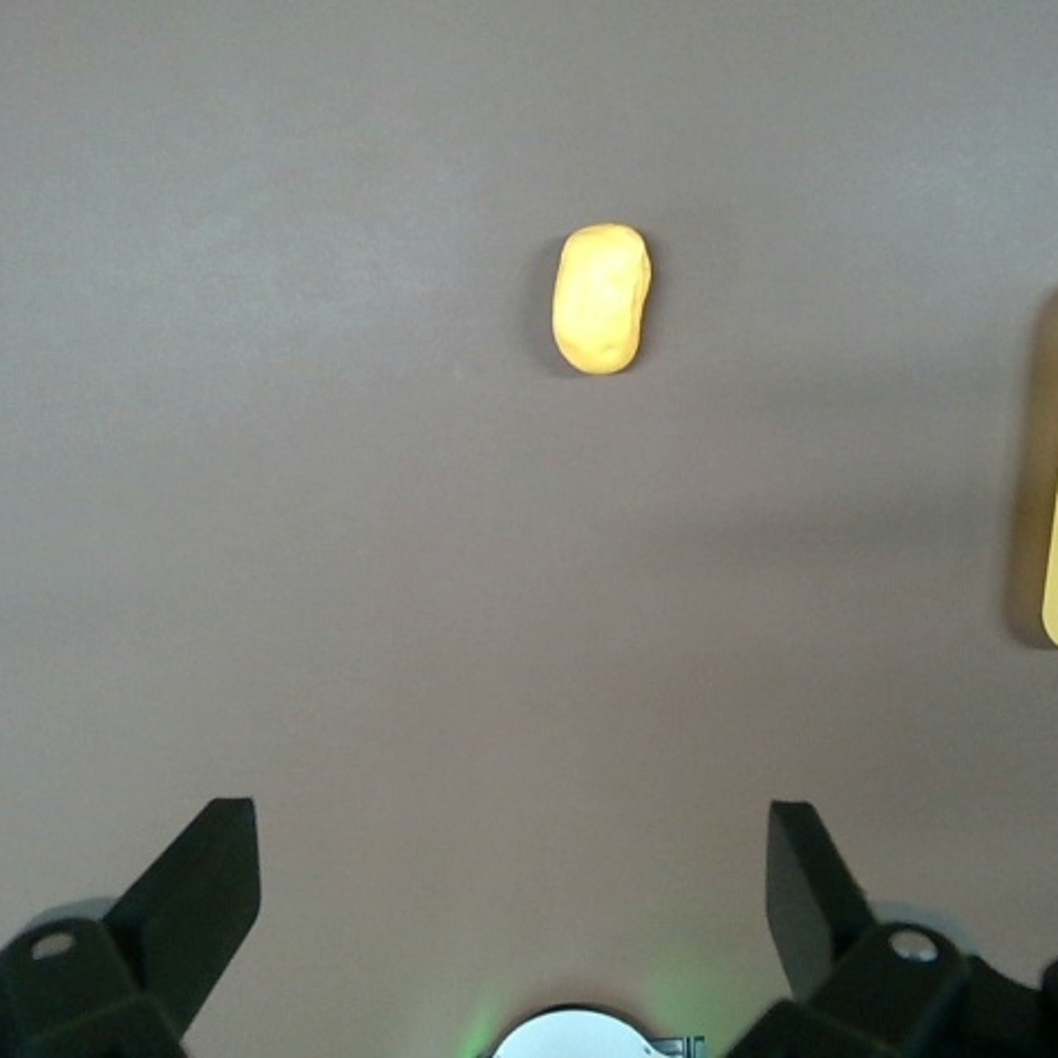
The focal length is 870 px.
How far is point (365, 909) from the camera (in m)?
0.684
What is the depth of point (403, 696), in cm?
64.1
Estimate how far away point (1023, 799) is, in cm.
64.8
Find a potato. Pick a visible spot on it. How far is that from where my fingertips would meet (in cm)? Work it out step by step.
Where the fingertips would meet: at (513, 858), depth: about 16.4 cm
Potato: at (602, 276), depth: about 51.5 cm
Forward = object depth - fingertip depth = 51.5 - 16.4 = 35.1 cm
Right of the fingertips: about 3.1 cm
Down from the fingertips: about -21.3 cm
Straight-line distance = sqrt(forward^2 + right^2 + down^2) = sqrt(35.1^2 + 3.1^2 + (-21.3)^2) = 41.2 cm
